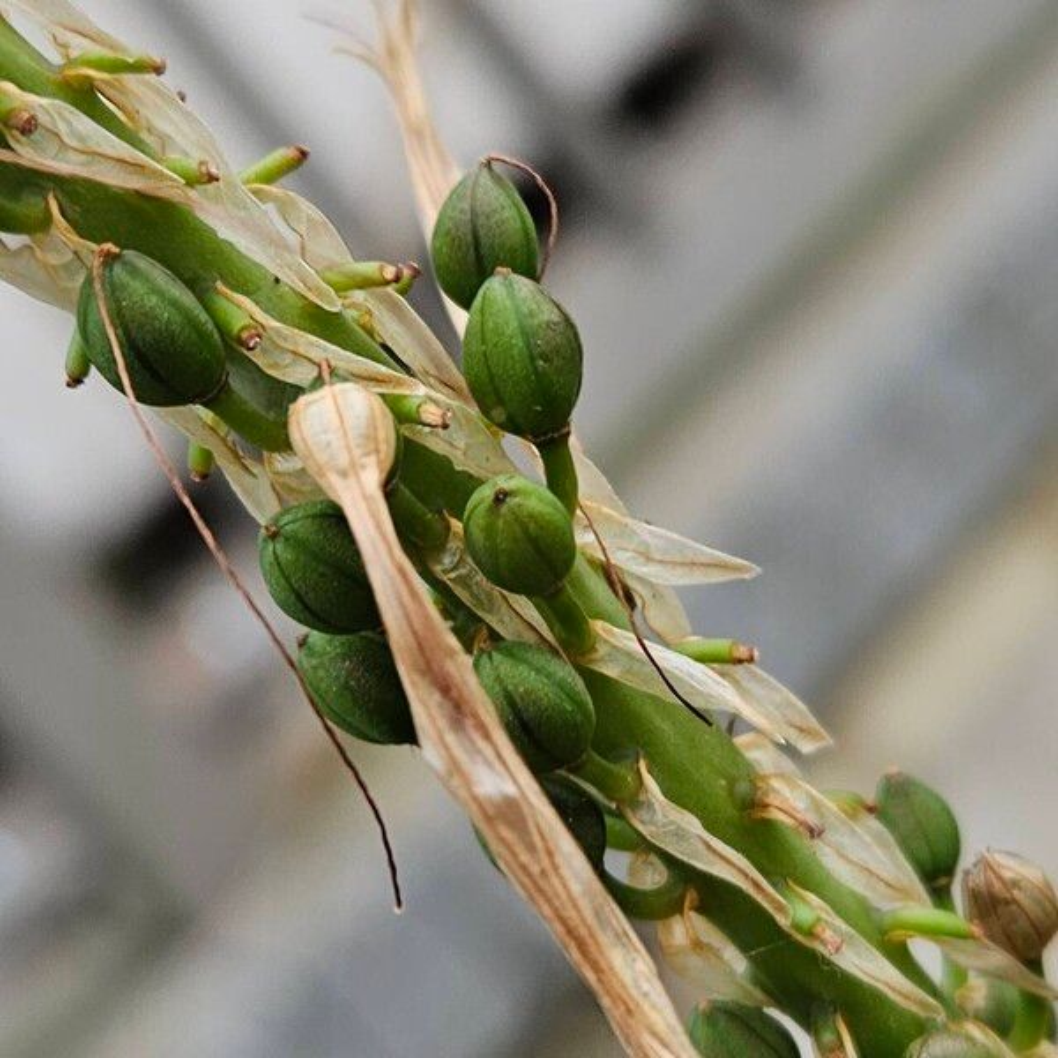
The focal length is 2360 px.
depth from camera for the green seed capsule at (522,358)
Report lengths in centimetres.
18 centimetres.

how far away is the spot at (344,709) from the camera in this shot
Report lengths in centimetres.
17 centimetres.

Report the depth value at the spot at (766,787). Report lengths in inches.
8 inches.

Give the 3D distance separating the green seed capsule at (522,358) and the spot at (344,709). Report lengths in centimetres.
3 centimetres.

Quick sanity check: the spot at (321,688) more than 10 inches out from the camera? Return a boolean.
False

